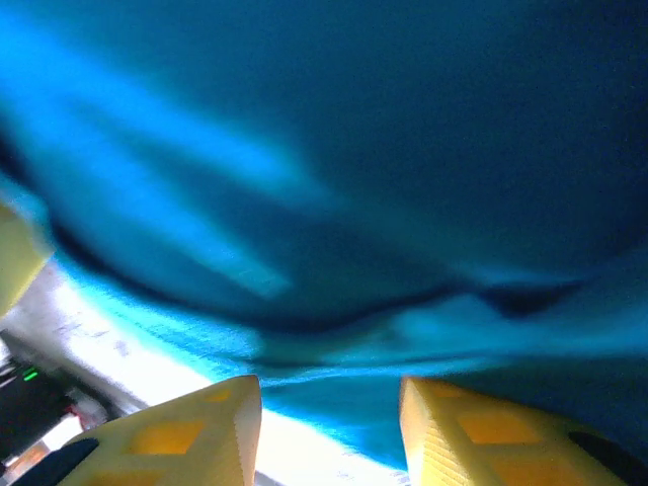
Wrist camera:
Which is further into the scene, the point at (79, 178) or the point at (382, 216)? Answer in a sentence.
The point at (79, 178) is more distant.
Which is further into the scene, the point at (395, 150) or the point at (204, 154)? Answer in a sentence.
The point at (204, 154) is more distant.
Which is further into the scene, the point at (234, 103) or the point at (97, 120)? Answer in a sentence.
The point at (97, 120) is more distant.
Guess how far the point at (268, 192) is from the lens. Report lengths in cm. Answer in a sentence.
I'd say 9.5 cm.
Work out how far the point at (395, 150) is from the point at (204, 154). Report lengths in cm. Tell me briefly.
About 4.9 cm, straight-line.
